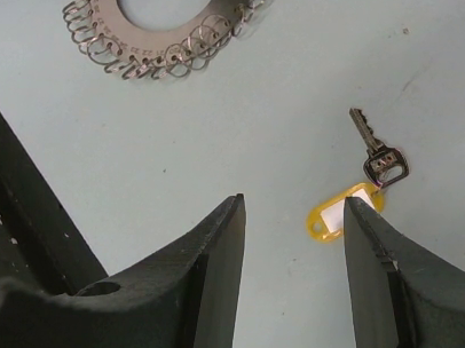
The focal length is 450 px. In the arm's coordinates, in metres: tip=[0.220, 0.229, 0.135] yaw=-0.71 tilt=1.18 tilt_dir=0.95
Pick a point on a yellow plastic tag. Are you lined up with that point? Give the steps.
Yellow plastic tag: at (326, 218)
Where the gripper would land if lowered vertically: (343, 240)
Error right in the image ≈ -0.009 m
Error up in the image ≈ 0.013 m
Image right, in the arm's axes = (cos(yaw), sin(yaw)) = (cos(-0.71), sin(-0.71)) = (0.758, -0.652)
Image up, in the arm's axes = (-sin(yaw), cos(yaw)) = (0.652, 0.758)
Move = error right × image right + error up × image up = -0.009 × (0.758, -0.652) + 0.013 × (0.652, 0.758) = (0.002, 0.016) m
Target = tip + move = (0.220, 0.229) + (0.002, 0.016) = (0.222, 0.245) m
Length of the move = √(0.002² + 0.016²) = 0.016 m
Lined up (within 0.02 m)? 0.016 < 0.02, so yes
